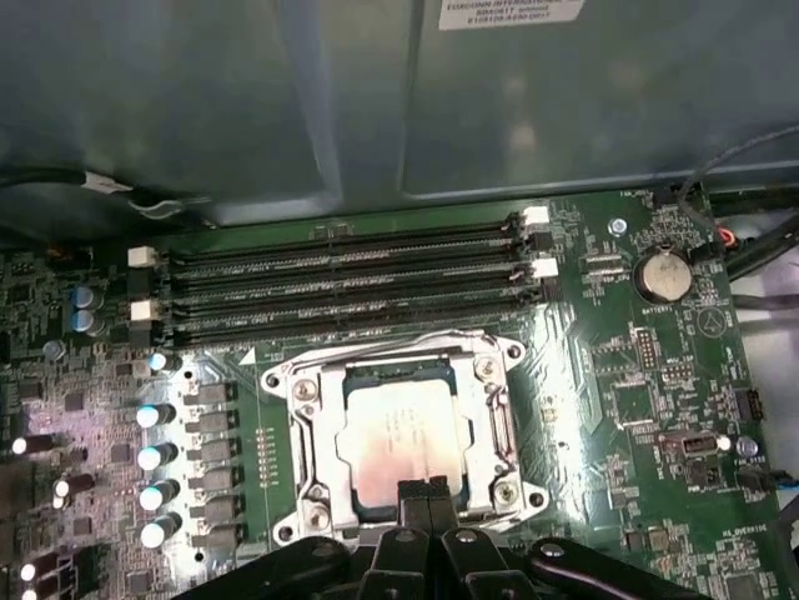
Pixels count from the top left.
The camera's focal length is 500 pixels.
So the gripper opens to 1 cm. Is the coin battery too wide for it? Yes or no?
Answer:
Yes
Toward which side of the frame must the coin battery be moved to get to the cpu cover near (327, 443)? Say left or right.
Answer:
Left
quick one: in the image, would the coin battery go down or up to get to the cpu cover near (327, 443)?
Answer:
Down
